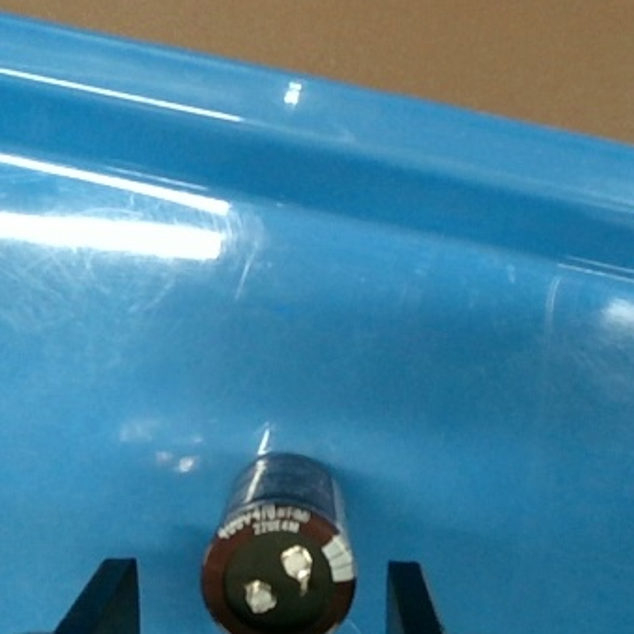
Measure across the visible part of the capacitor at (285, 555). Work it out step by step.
Real size ≈ 2.8 cm
Edges: (219, 526), (354, 586)
Size in the image = √((354 - 219)² + (586 - 526)²) = 148 px
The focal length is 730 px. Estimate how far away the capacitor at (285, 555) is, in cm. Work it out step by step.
Depth = focal length · real size / size in the image = 730 · 2.8 / 148 = 13.8 cm
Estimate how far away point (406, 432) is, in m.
0.186
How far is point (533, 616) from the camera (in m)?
0.190
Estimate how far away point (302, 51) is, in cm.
17.9
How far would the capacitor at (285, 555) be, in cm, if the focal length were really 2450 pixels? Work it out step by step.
Depth = focal length · real size / size in the image = 2450 · 2.8 / 148 = 46.4 cm
